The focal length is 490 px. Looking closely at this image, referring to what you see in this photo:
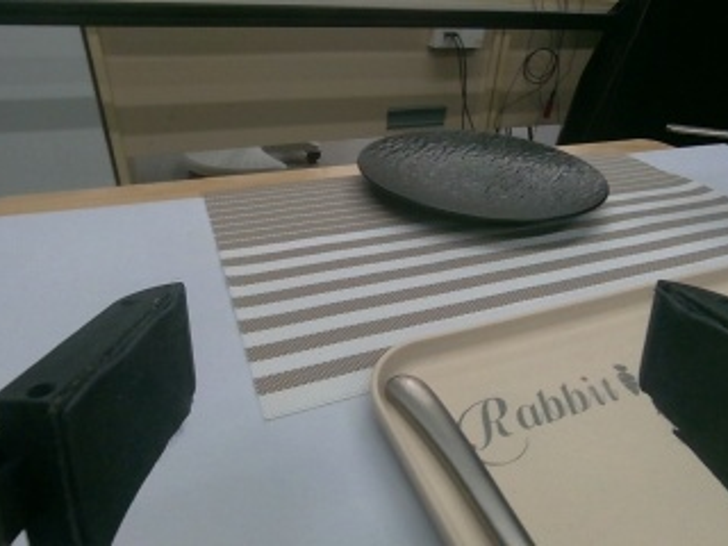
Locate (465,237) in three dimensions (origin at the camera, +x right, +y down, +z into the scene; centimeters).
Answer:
(7.3, -2.5, 35.6)

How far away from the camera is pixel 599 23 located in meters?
1.316

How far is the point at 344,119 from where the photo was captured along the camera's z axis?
147.9cm

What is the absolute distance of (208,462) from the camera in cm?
18.6

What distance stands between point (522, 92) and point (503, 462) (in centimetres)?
167.6

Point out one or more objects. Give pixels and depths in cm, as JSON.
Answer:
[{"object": "knife handle", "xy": [453, 453], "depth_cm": 18.8}]

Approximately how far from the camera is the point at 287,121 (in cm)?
141.7

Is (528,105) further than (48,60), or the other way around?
(528,105)

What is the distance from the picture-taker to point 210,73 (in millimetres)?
1269

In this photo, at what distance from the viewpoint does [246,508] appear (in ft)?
0.563

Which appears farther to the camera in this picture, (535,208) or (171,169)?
(171,169)

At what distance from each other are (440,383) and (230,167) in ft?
5.815

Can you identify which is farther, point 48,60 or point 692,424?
point 48,60

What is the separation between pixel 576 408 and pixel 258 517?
0.141 meters

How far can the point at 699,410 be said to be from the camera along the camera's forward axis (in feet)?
0.263

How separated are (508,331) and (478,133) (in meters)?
0.300

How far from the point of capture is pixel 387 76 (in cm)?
144.9

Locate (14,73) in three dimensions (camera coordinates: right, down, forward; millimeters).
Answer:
(-783, -447, 1089)
